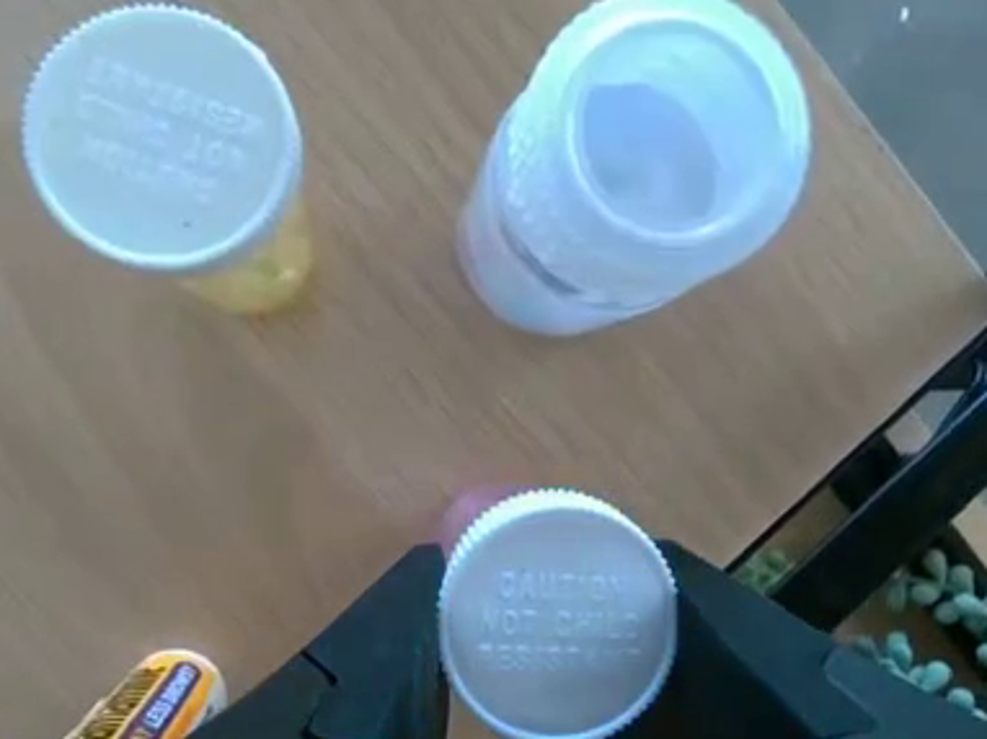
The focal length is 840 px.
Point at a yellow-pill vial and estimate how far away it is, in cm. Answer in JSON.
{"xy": [164, 151], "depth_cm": 8.0}
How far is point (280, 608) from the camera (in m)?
0.144
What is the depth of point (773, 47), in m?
0.086
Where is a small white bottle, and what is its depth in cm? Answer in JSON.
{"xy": [642, 176], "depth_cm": 8.8}
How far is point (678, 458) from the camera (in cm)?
15.2
